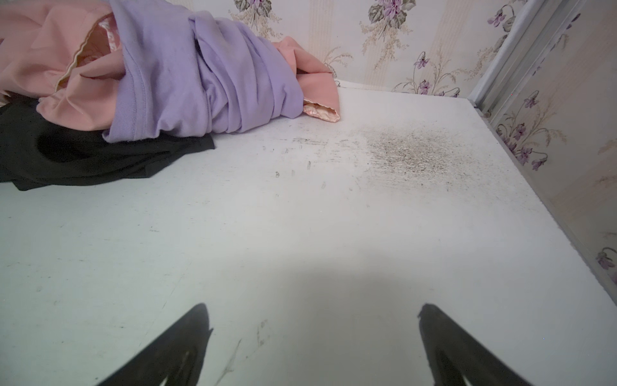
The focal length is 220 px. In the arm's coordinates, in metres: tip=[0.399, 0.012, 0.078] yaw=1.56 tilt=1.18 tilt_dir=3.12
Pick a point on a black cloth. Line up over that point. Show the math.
Black cloth: pixel (58, 154)
Spot straight below the gripper: (306, 343)
Error right in the image ≈ -0.228 m
Error up in the image ≈ 0.131 m
Image right, in the arm's axes = (cos(yaw), sin(yaw)) = (cos(1.56), sin(1.56)) = (0.011, 1.000)
Image up, in the arm's axes = (-sin(yaw), cos(yaw)) = (-1.000, 0.011)
Move = error right × image right + error up × image up = -0.228 × (0.011, 1.000) + 0.131 × (-1.000, 0.011) = (-0.134, -0.227) m
Target = tip + move = (0.399, 0.012) + (-0.134, -0.227) = (0.265, -0.215) m
Length of the move = √((-0.134)² + (-0.227)²) = 0.264 m
Lined up before the move (within 0.02 m)? 0.264 ≥ 0.02, so no
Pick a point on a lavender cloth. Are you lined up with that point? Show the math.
Lavender cloth: pixel (209, 78)
Spot straight below the gripper: (306, 343)
Error right in the image ≈ -0.107 m
Error up in the image ≈ 0.210 m
Image right, in the arm's axes = (cos(yaw), sin(yaw)) = (cos(1.56), sin(1.56)) = (0.011, 1.000)
Image up, in the arm's axes = (-sin(yaw), cos(yaw)) = (-1.000, 0.011)
Move = error right × image right + error up × image up = -0.107 × (0.011, 1.000) + 0.210 × (-1.000, 0.011) = (-0.211, -0.105) m
Target = tip + move = (0.399, 0.012) + (-0.211, -0.105) = (0.188, -0.093) m
Length of the move = √((-0.211)² + (-0.105)²) = 0.236 m
Lined up (within 0.02 m)? 0.236 ≥ 0.02, so no
